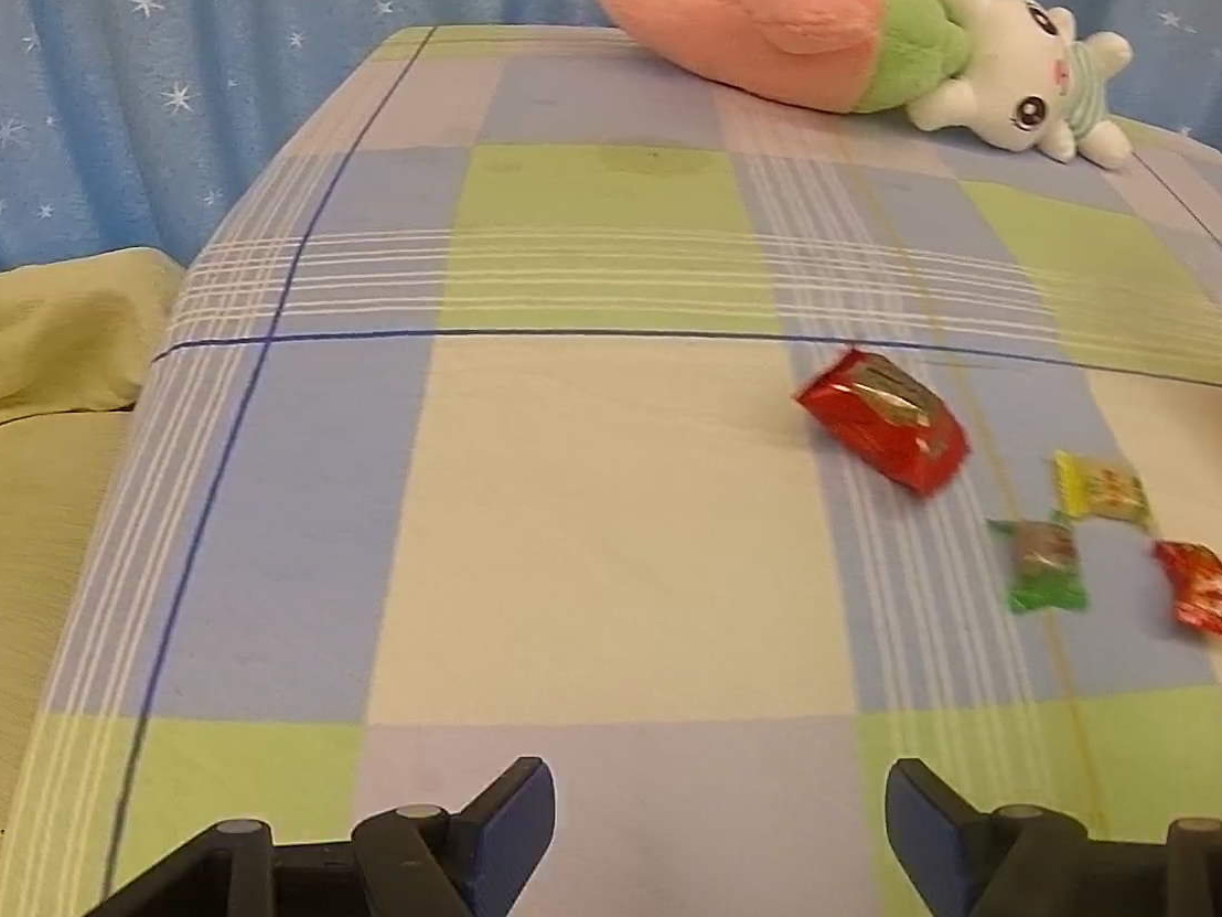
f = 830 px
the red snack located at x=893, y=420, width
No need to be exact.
~3 centimeters
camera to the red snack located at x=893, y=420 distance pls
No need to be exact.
~29 centimeters
